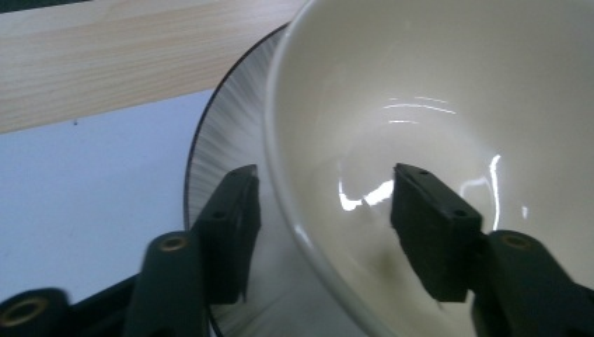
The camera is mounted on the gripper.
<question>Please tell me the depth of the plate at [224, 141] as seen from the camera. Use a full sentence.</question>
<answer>The depth at the plate at [224, 141] is 118 mm.</answer>
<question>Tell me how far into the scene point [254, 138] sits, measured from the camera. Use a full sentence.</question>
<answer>In camera coordinates, point [254, 138] has a depth of 128 mm.</answer>
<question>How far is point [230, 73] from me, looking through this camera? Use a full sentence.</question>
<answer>The camera is separated from point [230, 73] by 119 mm.</answer>
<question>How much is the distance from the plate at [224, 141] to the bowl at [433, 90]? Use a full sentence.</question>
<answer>Measured point to point, the plate at [224, 141] and the bowl at [433, 90] are 101 mm apart.</answer>
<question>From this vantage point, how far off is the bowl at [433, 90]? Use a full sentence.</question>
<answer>The bowl at [433, 90] has a depth from the camera of 145 mm.</answer>
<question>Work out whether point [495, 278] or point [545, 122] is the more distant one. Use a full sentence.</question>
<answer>Comparing point [545, 122] and point [495, 278], the more distant object is point [545, 122].</answer>
